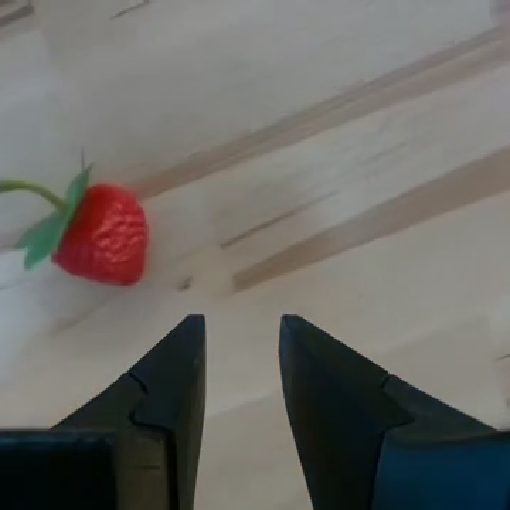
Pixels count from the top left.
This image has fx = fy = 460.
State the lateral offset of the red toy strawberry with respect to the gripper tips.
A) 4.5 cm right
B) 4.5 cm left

B)

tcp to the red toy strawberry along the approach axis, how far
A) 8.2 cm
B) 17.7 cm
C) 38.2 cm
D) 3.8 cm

D)

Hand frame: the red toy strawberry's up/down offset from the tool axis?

1.5 cm up

